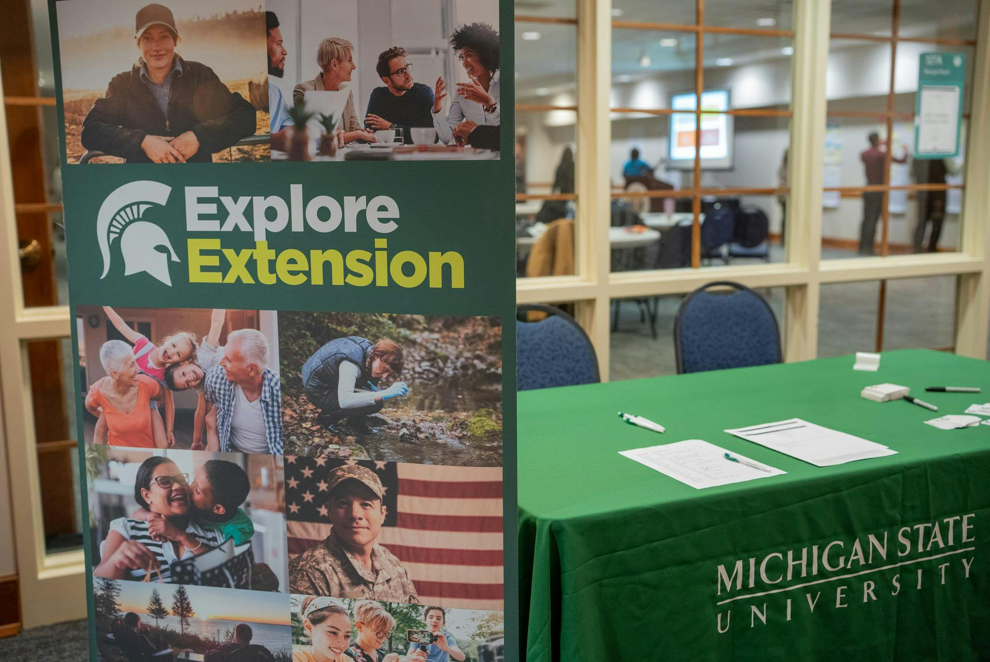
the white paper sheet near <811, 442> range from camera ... 227.2 cm
